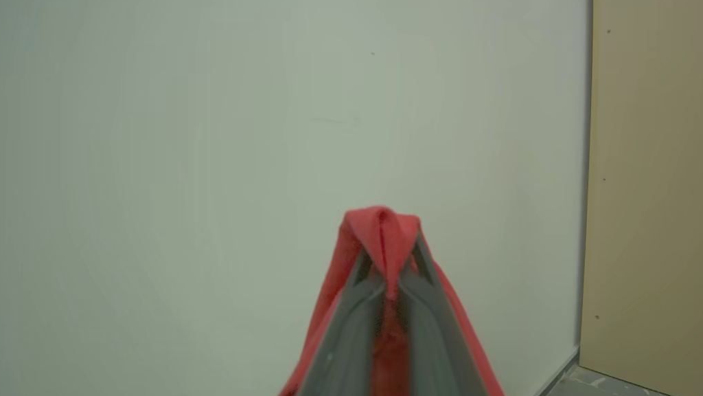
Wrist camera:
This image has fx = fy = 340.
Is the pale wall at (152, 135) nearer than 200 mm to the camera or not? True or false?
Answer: False.
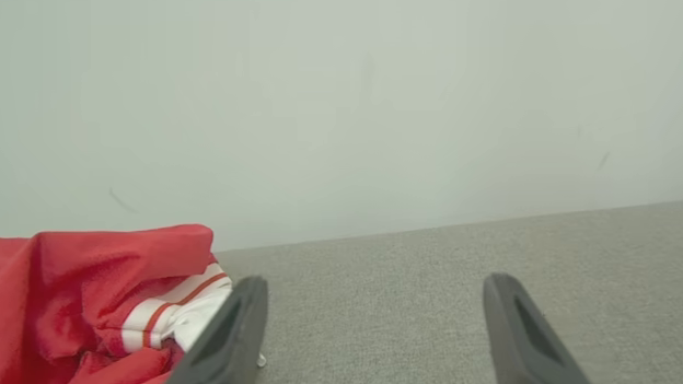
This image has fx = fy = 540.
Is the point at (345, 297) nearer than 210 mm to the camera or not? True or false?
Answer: False.
